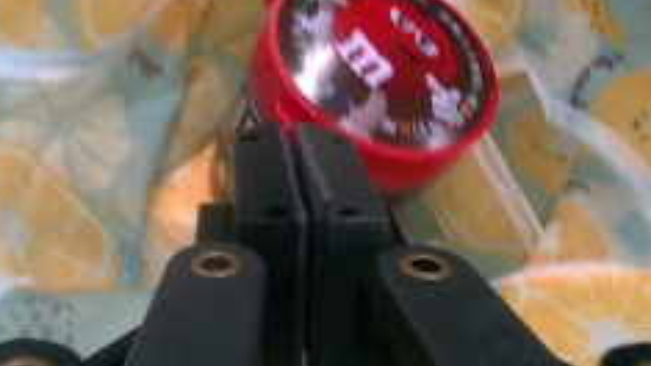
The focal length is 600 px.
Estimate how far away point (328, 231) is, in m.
0.083
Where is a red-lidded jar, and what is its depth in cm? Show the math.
Location: (375, 70)
Endpoints: (269, 10), (482, 135)
Size in the image = √((482 − 269)² + (135 − 10)²) = 247 px
True size ≈ 6.1 cm
Depth = focal length × true size ÷ size in the image = 600 × 6.1 ÷ 247 = 14.8 cm
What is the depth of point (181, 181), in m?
0.199
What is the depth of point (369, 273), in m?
0.083
